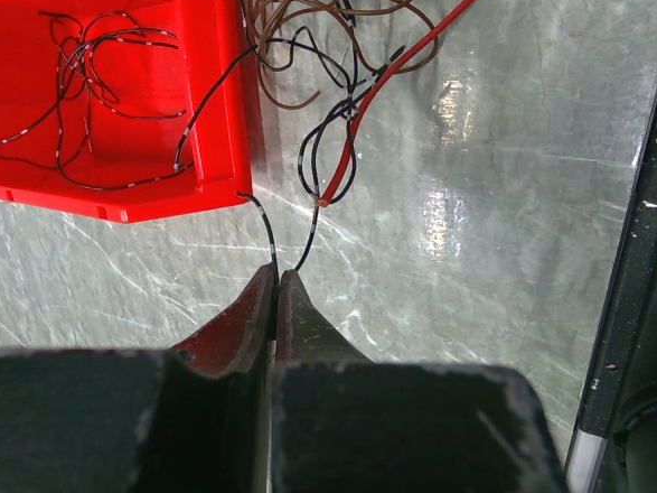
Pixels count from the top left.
> Left or right of the gripper: the red plastic bin at (x=0, y=49)? Answer in JSON.
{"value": "left"}
> how far forward along the approach axis is the red plastic bin at (x=0, y=49) relative to the finger tips
Use mm. Answer in JSON.
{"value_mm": 173}
